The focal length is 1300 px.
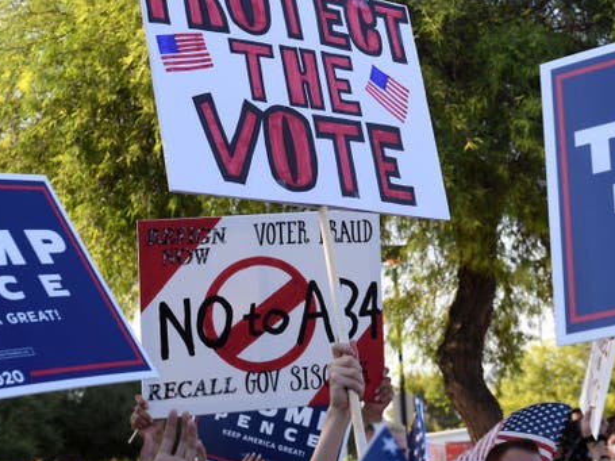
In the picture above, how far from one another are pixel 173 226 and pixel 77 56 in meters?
9.66

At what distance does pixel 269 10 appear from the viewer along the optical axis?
16.8ft

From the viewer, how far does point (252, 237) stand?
19.6 feet

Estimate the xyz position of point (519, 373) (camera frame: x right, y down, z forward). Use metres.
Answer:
(3.08, 2.08, 18.86)

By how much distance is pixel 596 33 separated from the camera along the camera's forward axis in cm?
1486

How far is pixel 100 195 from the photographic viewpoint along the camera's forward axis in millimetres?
15587

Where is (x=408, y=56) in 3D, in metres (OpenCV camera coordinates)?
(0.42, -0.72, 5.37)

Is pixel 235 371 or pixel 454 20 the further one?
pixel 454 20

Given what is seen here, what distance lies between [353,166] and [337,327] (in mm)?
646

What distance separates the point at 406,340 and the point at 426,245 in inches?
80.8

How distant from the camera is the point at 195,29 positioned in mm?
4848

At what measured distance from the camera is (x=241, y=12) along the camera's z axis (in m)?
5.01

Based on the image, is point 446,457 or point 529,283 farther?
point 446,457

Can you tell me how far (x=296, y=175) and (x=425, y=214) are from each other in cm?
60

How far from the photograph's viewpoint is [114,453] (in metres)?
49.4

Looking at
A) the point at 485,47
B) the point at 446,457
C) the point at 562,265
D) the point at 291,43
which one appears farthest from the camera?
the point at 446,457

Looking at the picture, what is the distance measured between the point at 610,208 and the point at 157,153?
11.7 meters

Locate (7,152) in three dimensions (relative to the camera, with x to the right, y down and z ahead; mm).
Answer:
(-3592, -942, 15812)

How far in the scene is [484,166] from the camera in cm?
1482

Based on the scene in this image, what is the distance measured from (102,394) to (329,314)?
42272 mm

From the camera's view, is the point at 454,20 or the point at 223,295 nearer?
the point at 223,295

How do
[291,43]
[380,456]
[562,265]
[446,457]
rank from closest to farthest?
[380,456], [562,265], [291,43], [446,457]

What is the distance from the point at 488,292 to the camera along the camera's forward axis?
54.3 ft
